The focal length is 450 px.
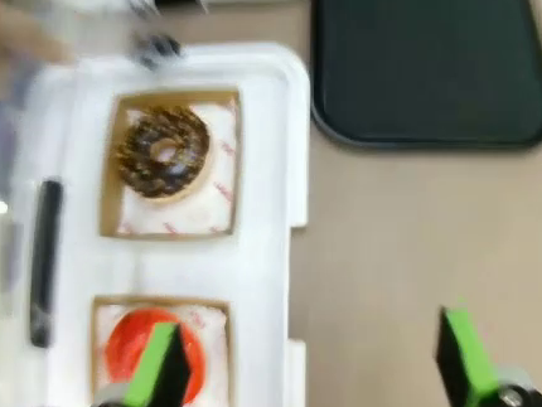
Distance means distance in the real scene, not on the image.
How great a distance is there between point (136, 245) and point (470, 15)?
0.441 metres

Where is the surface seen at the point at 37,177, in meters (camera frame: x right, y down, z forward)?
(-0.259, -0.029, 0.459)

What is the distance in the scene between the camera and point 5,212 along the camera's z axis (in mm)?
428

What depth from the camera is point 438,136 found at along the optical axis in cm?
42.6

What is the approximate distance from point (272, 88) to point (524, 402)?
0.399 m

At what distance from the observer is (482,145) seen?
1.363ft

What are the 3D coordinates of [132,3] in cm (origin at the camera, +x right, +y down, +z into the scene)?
(-17.1, -24.5, 50.5)

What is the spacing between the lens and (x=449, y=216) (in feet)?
1.341

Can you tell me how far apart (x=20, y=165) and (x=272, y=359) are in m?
0.335

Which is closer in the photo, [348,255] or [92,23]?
[348,255]

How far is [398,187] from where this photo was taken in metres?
0.420

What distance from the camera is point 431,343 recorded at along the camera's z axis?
0.383 metres

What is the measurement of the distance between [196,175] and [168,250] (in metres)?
0.077

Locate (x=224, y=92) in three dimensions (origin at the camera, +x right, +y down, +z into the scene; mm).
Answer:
(-45, -109, 435)

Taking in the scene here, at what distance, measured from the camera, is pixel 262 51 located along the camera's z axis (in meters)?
0.443

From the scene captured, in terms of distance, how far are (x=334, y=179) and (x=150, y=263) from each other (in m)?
0.194

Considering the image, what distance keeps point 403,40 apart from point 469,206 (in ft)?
0.624

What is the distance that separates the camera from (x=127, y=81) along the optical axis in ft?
1.523

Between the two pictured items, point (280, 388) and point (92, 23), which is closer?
point (280, 388)

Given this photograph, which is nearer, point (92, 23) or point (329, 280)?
point (329, 280)

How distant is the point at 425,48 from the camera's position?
1.479ft
